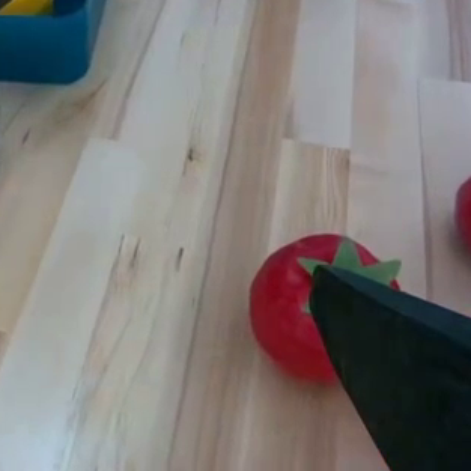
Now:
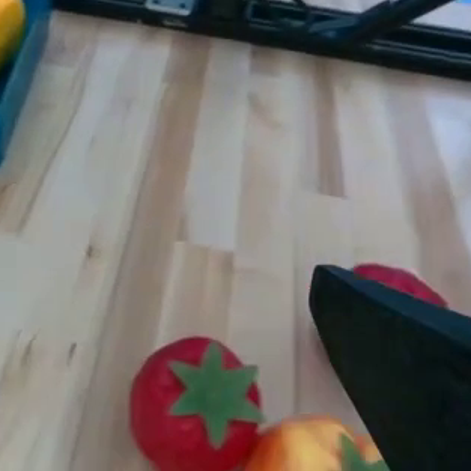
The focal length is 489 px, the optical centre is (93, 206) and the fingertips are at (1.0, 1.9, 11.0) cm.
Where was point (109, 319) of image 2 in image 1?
[216, 222]
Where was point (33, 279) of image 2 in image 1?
[133, 184]
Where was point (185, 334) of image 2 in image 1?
[308, 233]
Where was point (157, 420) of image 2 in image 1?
[284, 316]
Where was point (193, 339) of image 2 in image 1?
[320, 236]
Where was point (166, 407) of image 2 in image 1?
[296, 303]
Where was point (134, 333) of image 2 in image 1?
[245, 236]
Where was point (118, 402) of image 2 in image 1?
[234, 301]
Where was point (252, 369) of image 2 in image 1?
[394, 264]
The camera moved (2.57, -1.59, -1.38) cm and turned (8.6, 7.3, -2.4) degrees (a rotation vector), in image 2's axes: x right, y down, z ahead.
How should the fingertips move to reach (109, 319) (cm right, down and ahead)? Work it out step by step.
Match in image 1: (216, 222)
Lens distortion: small
With the camera's turn undone = (216, 222) rotated by (-8.6, -7.3, 2.4) degrees = (151, 299)
Parallax in x = 151 - 109 = 42 px
Pixels from centre = 151 - 93 = 58 px
Depth = (focal length * move right - pixels from centre * move ahead) / parallax = (489 * 2.57 - 58 * (-1.38)) / 42 = (1256.73 - (-80.04)) / 42 = 1336.77 / 42 = 31.8 cm
Right of the camera = (x - centre x) * depth / focal length = (109 - 93) * 31.8 / 489 = 1.0 cm
Down from the camera = (y - centre y) * depth / focal length = (319 - 206) * 31.8 / 489 = 7.3 cm
Offset = (right, down, depth) - fingertips = (1.0, 7.3, 31.8) - (1.0, 1.9, 11.0) = (0.0, 5.4, 20.8) cm
Would the fingertips close on that exact spot? no
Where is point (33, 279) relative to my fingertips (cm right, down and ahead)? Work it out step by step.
Match in image 1: (133, 184)
Lens distortion: small
With the camera's turn undone = (133, 184) rotated by (-8.6, -7.3, 2.4) degrees = (70, 258)
Parallax in x = 70 - 33 = 37 px
Pixels from centre = 70 - 93 = -23 px
Depth = (focal length * move right - pixels from centre * move ahead) / parallax = (489 * 2.57 - (-23) * (-1.38)) / 37 = (1256.73 - 31.74) / 37 = 1224.99 / 37 = 33.1 cm
Right of the camera = (x - centre x) * depth / focal length = (33 - 93) * 33.1 / 489 = -4.1 cm
Down from the camera = (y - centre y) * depth / focal length = (279 - 206) * 33.1 / 489 = 4.9 cm
Offset = (right, down, depth) - fingertips = (-4.1, 4.9, 33.1) - (1.0, 1.9, 11.0) = (-5.1, 3.0, 22.1) cm
Would the fingertips close on that exact spot? no
